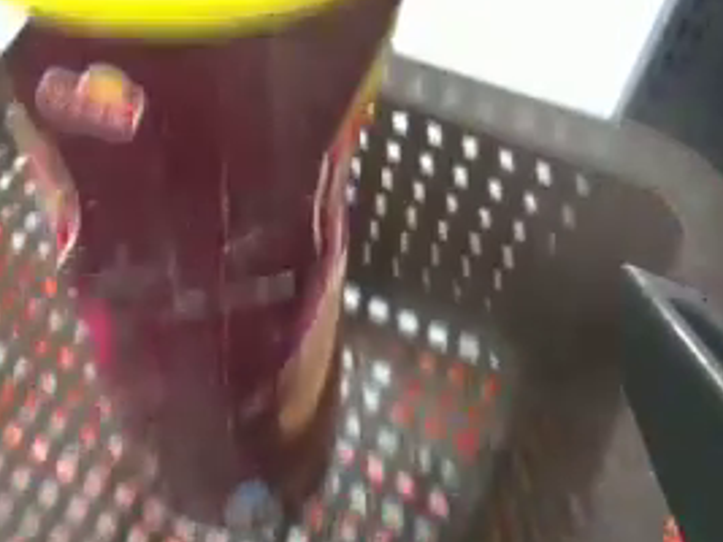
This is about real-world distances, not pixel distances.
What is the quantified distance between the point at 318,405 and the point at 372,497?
78 millimetres

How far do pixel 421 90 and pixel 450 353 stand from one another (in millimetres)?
93

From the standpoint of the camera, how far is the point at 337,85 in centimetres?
12.9

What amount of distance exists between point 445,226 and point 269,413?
12.4cm

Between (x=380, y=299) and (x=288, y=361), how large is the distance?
14.6 centimetres

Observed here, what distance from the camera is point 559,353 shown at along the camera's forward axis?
306mm

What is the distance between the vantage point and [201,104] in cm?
12.2

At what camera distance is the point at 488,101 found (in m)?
0.289

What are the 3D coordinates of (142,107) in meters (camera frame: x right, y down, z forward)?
(-0.031, -0.023, 0.122)

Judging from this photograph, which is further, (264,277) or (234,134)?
(264,277)

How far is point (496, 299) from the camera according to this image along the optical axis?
0.318 metres

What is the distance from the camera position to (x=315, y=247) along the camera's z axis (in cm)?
16.3

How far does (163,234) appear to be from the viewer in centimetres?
14.5

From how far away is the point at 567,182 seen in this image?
0.286 meters

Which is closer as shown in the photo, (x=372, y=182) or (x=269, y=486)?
(x=269, y=486)

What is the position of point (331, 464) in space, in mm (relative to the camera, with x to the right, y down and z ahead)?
(-11, 65, 301)

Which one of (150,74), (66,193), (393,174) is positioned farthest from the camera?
(393,174)

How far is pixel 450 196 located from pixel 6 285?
0.540 feet

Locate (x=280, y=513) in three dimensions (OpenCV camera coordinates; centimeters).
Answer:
(-2.5, 7.5, 27.3)

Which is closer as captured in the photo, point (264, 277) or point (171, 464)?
point (264, 277)

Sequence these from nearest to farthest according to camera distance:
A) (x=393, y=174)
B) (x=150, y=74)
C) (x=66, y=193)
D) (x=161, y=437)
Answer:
(x=150, y=74) → (x=66, y=193) → (x=161, y=437) → (x=393, y=174)

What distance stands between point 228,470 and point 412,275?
125 mm

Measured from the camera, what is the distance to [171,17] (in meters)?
0.110
